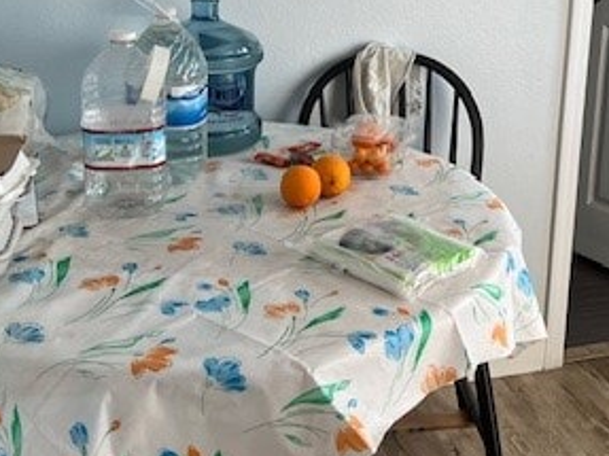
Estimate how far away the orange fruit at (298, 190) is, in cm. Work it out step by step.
Opposite edges: (300, 164), (300, 210)
Physical size ≈ 7.3 cm
Size in pixels = 210 − 164 = 46 px
Focal length ≈ 1000 px
Distance from the camera = focal length × physical size / size in pixels = 1000 × 7.3 / 46 = 158.7 cm
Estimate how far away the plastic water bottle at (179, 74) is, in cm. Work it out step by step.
Opposite edges: (154, 0), (196, 161)
Physical size ≈ 29.8 cm
Size in pixels = √((196 − 154)² + (161 − 0)²) = 166 px
Distance from the camera = focal length × physical size / size in pixels = 1000 × 29.8 / 166 = 179.5 cm
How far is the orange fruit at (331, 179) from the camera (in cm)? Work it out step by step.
Opposite edges: (332, 153), (332, 198)
Physical size ≈ 7.4 cm
Size in pixels = 198 − 153 = 45 px
Distance from the camera = focal length × physical size / size in pixels = 1000 × 7.4 / 45 = 164.4 cm
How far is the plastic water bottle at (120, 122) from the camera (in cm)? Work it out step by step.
Opposite edges: (125, 29), (123, 214)
Physical size ≈ 29.2 cm
Size in pixels = √((125 − 123)² + (214 − 29)²) = 185 px
Distance from the camera = focal length × physical size / size in pixels = 1000 × 29.2 / 185 = 157.8 cm
